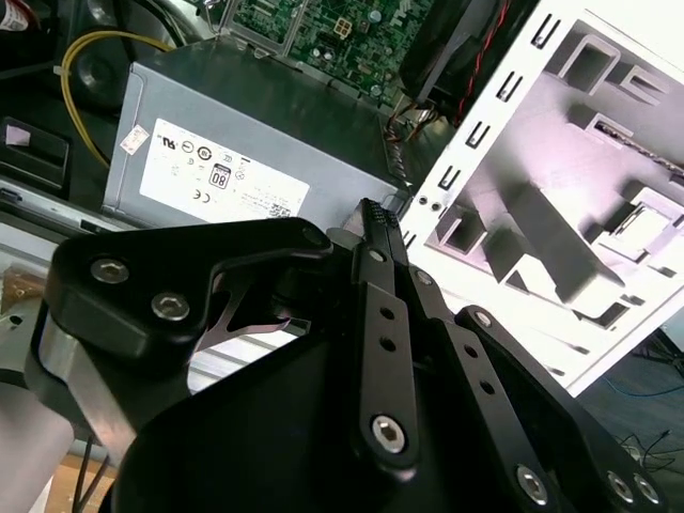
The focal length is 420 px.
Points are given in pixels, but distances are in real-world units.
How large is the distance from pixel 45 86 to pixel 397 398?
1.239ft

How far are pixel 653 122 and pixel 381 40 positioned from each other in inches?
8.97

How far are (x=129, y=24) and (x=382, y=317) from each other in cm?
32.9

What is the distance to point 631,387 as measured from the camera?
169.3cm

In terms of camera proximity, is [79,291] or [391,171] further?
[391,171]

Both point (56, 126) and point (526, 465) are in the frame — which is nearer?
point (526, 465)

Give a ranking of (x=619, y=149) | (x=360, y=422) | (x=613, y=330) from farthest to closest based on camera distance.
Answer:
(x=613, y=330) → (x=619, y=149) → (x=360, y=422)

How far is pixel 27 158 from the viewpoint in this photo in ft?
0.687

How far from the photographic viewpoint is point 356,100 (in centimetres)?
33.1

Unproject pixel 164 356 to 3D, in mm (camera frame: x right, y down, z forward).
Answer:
(-30, 17, 71)

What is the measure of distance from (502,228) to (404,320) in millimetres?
326

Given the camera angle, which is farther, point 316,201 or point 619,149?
point 619,149

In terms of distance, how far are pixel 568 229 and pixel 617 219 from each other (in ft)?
0.384

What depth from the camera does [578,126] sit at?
1.067ft

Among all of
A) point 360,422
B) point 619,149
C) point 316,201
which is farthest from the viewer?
point 619,149

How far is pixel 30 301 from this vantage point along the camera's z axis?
453 mm

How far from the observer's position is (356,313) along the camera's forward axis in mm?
91

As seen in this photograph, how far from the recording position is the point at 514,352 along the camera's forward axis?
4.17 inches

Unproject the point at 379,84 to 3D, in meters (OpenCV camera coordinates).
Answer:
(0.029, -0.127, 0.317)

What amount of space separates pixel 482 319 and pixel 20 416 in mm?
440

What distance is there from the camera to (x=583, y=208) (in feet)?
1.234

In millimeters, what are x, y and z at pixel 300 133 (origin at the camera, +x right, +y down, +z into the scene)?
(-20, -59, 207)

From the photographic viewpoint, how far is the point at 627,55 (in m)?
0.304
